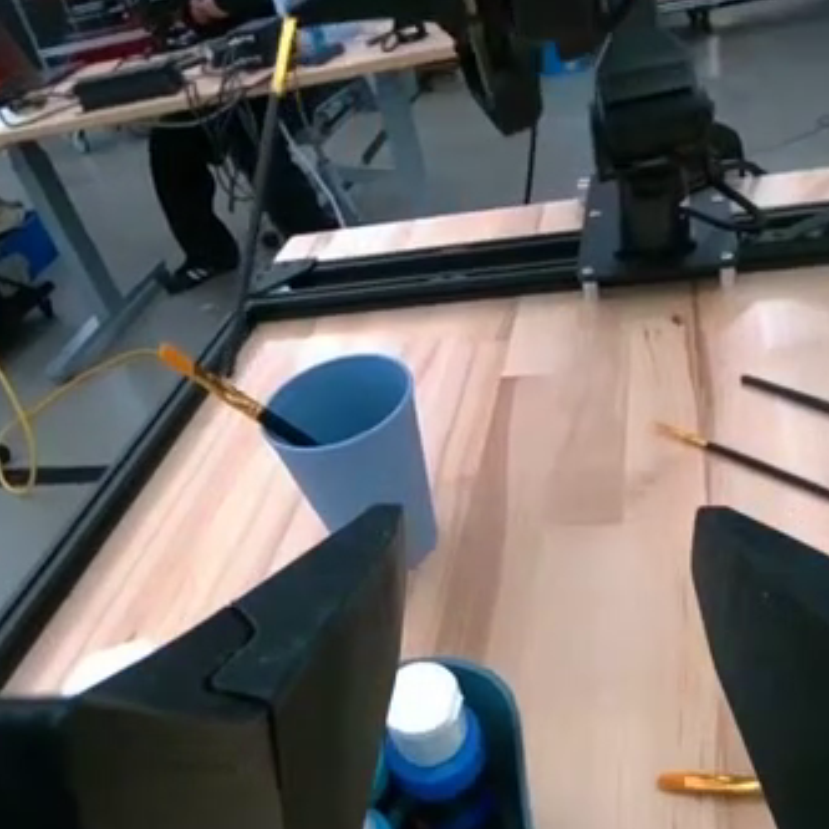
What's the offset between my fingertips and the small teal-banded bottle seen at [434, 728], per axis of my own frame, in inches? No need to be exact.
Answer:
1 in left, 5 in down and 4 in forward in the hand's frame.
